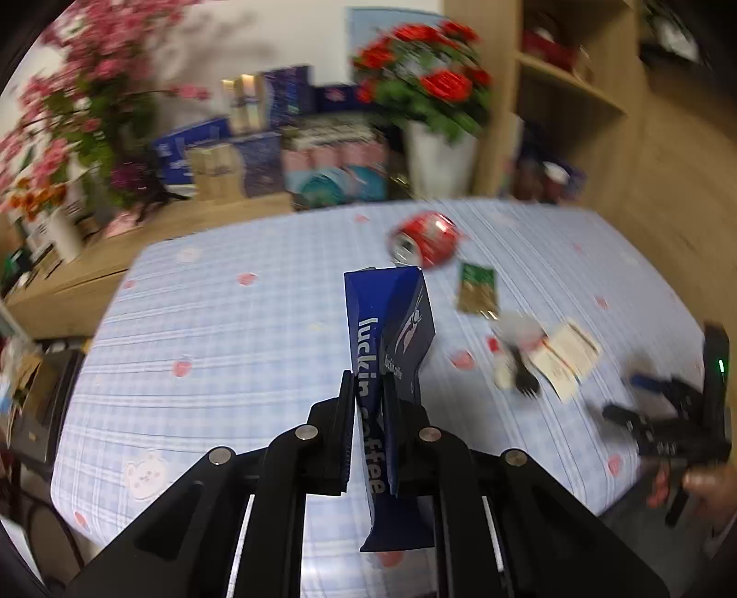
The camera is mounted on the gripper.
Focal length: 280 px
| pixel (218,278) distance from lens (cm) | 39.1 |
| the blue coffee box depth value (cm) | 13.4 |
